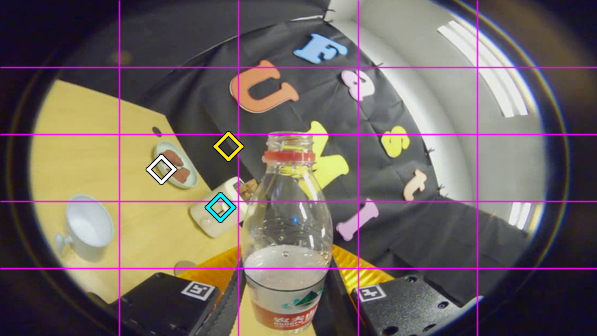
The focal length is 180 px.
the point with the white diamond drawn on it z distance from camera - 40.0 cm
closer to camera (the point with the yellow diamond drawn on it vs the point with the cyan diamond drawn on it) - The point with the cyan diamond drawn on it
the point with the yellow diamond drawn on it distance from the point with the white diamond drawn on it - 37.1 cm
